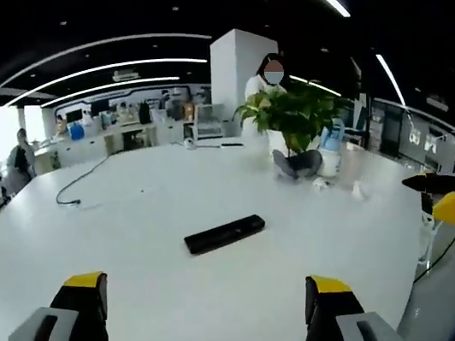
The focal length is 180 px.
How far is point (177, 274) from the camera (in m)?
0.237
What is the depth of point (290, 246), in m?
0.274
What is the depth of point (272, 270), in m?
0.234
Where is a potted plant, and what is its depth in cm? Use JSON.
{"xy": [292, 120], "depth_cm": 51.8}
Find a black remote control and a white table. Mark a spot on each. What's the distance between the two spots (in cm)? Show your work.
Black remote control: pixel (224, 233), depth ≈ 30.1 cm
White table: pixel (139, 214), depth ≈ 38.1 cm
Difference in the image plane ≈ 18.2 cm
Depth difference = 38.1 − 30.1 = 8.0 cm
Total distance = √(difference in the image plane² + depth difference²) = √(18.2² + 8.0²) = 19.9 cm
